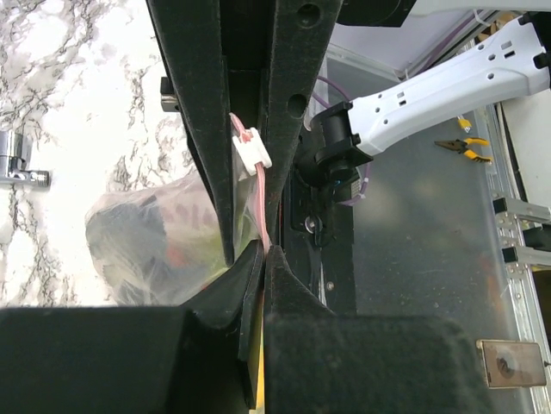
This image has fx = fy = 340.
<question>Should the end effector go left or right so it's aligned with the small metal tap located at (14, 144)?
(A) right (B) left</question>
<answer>B</answer>
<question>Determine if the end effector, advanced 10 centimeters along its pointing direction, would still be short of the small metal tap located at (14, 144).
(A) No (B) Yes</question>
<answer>B</answer>
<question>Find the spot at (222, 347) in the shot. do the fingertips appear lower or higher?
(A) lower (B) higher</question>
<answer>B</answer>
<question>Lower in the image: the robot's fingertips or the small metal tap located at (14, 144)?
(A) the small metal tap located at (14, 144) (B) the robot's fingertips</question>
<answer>B</answer>
